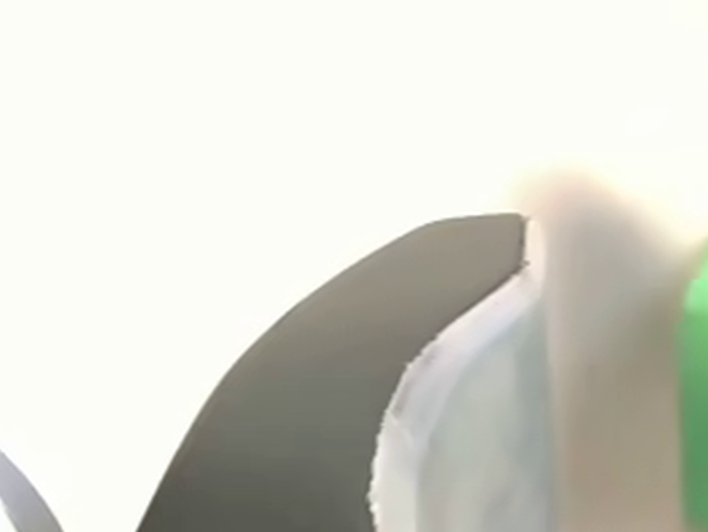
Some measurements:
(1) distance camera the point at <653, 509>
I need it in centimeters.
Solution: 20.6 cm
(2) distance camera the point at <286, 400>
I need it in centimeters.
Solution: 9.1 cm
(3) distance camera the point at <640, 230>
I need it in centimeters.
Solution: 18.5 cm
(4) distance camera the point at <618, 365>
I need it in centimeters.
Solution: 19.7 cm
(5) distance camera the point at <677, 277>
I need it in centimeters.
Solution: 18.5 cm
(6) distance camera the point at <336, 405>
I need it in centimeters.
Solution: 8.8 cm
